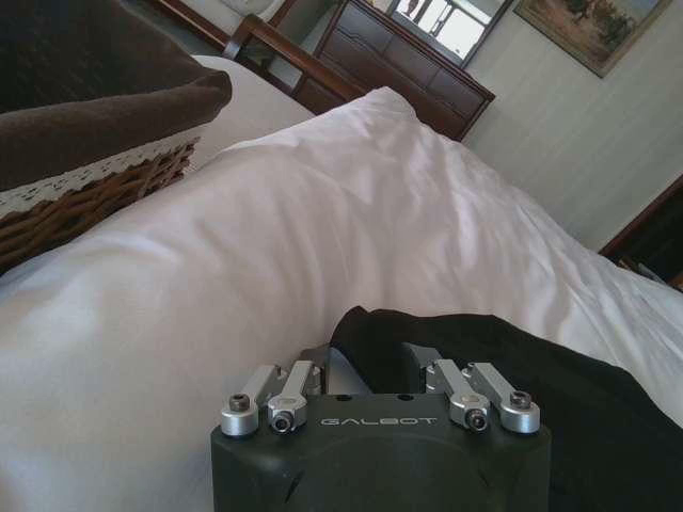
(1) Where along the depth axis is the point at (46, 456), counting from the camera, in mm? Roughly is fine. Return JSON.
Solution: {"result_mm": 97}
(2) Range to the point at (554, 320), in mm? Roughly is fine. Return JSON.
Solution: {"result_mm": 514}
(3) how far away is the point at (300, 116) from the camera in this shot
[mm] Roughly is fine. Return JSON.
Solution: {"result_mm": 1302}
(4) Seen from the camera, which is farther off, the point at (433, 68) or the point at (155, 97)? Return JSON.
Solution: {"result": "point at (433, 68)"}
